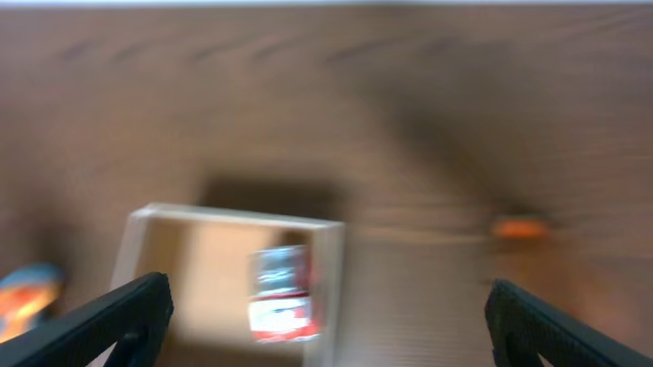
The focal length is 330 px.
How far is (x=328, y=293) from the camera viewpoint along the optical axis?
38.7cm

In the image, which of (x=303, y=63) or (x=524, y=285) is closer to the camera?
(x=524, y=285)

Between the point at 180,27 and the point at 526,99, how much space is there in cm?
50.2

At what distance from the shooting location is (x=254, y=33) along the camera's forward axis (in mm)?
482

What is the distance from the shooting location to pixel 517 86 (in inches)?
17.22

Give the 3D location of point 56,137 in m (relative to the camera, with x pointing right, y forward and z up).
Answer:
(-0.374, 0.460, 0.063)

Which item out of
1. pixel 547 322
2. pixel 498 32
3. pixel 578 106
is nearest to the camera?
pixel 547 322

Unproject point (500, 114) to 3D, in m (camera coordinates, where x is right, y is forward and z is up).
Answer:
(0.231, 0.429, 0.088)

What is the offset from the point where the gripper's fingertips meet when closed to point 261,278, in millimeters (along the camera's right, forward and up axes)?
(-59, 220, -57)

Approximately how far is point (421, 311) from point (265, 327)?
178 millimetres

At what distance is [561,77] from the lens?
437 millimetres

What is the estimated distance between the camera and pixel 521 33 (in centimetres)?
45.7

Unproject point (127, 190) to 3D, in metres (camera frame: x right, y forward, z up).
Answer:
(-0.259, 0.434, -0.011)

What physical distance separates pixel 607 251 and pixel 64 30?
80.2cm

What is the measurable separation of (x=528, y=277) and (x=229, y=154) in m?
0.393

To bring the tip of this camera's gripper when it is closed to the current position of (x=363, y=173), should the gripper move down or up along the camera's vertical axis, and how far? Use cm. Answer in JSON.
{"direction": "up", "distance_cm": 4.5}

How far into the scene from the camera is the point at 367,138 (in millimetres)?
432

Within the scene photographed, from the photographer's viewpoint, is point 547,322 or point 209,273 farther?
point 209,273

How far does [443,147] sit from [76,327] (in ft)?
1.369

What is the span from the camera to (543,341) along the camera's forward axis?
0.070 meters

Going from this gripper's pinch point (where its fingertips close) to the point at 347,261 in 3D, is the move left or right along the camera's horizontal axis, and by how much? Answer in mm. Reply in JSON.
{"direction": "right", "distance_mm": 29}

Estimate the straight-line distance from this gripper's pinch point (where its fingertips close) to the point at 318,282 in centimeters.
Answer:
24.6

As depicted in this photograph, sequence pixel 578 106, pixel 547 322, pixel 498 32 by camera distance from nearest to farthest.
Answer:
1. pixel 547 322
2. pixel 578 106
3. pixel 498 32

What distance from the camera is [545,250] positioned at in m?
0.384

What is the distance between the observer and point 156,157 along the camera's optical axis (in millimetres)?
443

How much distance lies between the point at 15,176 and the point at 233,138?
0.304 meters

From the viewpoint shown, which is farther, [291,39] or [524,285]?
[291,39]
